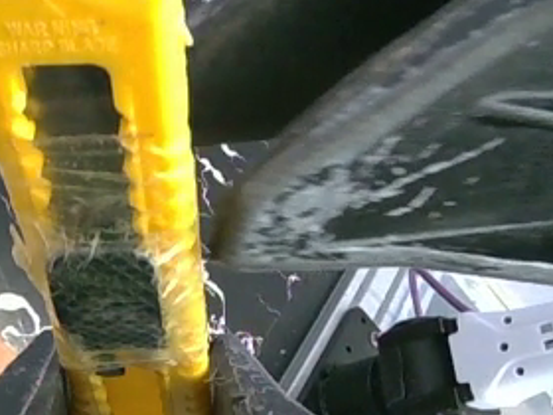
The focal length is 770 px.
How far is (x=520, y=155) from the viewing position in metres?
0.109

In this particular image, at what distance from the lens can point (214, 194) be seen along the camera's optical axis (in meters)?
0.671

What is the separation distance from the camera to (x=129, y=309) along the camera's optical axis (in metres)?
0.101

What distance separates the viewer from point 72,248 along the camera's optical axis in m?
0.092

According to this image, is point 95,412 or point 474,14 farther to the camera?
point 95,412

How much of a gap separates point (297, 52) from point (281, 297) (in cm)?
56.8

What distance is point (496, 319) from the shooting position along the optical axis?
1.807ft

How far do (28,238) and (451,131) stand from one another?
0.174ft

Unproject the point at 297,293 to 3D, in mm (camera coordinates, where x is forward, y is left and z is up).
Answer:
(700, -17, -77)

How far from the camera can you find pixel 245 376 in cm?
11.6

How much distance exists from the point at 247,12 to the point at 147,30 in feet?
0.151

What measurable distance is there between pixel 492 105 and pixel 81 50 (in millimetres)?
52

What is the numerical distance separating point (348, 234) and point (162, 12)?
41mm

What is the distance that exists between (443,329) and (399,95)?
0.498 meters

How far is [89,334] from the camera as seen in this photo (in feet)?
0.342

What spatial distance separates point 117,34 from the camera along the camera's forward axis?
0.073 meters

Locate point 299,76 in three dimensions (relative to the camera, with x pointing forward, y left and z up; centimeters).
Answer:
(12.8, -0.3, 2.1)

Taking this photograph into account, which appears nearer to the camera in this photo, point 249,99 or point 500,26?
point 500,26

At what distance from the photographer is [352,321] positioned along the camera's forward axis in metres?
0.714

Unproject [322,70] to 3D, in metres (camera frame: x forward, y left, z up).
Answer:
(0.130, -0.007, 0.022)

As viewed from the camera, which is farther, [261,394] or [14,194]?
[261,394]
